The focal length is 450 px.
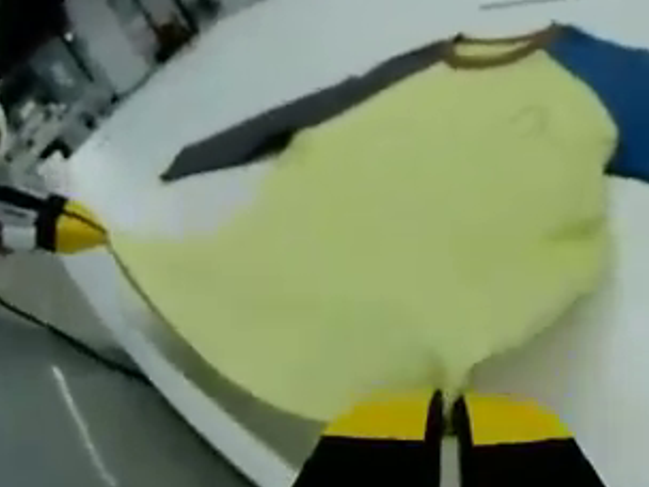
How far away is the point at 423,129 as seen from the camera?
0.373m

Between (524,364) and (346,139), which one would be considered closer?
(524,364)

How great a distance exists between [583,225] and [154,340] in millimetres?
366

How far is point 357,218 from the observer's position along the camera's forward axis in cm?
33.5

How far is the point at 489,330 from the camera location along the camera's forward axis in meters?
0.208

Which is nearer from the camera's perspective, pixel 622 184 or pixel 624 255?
pixel 624 255

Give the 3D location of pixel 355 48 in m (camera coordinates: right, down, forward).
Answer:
(0.036, -0.287, 0.629)

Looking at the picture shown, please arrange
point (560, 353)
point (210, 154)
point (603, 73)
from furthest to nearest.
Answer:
point (210, 154) → point (603, 73) → point (560, 353)

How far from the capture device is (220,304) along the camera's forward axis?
328mm

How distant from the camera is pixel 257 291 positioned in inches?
13.00

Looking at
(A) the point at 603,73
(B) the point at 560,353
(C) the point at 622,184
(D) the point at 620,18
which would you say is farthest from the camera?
(D) the point at 620,18

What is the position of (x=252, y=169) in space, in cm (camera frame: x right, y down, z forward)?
(-8.5, -8.2, 51.8)

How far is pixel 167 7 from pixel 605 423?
8705 mm

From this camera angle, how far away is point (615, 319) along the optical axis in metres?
0.183

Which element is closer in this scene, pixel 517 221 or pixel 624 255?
pixel 624 255

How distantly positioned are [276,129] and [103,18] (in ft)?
25.414

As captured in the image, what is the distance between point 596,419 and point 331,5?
98.7 centimetres

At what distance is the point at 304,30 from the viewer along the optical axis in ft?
2.862

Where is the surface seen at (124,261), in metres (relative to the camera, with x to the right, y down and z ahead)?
(-0.173, 0.019, 0.364)

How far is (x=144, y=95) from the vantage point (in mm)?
1531

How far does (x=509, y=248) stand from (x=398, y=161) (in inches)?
5.74

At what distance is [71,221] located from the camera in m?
0.352

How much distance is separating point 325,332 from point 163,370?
0.179 meters
